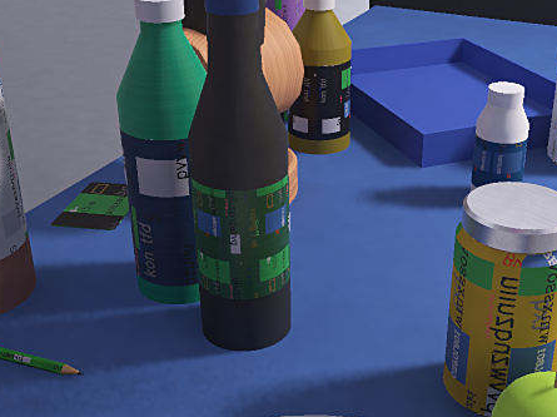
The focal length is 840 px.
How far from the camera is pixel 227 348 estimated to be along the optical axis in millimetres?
553

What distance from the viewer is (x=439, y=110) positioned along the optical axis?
3.088 ft

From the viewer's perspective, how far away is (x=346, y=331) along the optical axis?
1.860 ft

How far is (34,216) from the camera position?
732 millimetres

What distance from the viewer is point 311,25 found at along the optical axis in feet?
2.616

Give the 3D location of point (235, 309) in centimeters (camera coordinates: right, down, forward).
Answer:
(-2.6, 6.4, 53.7)

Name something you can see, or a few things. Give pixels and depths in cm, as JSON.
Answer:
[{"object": "bottle", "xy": [239, 178], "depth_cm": 49.6}, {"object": "jar", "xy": [508, 289], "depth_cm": 43.6}, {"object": "pencil", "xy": [0, 353], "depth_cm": 54.8}]

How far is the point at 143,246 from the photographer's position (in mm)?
591

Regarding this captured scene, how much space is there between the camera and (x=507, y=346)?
45.1 centimetres

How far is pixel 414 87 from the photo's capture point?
1.017 metres

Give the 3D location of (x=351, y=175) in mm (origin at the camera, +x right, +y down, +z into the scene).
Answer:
(69, -31, 794)
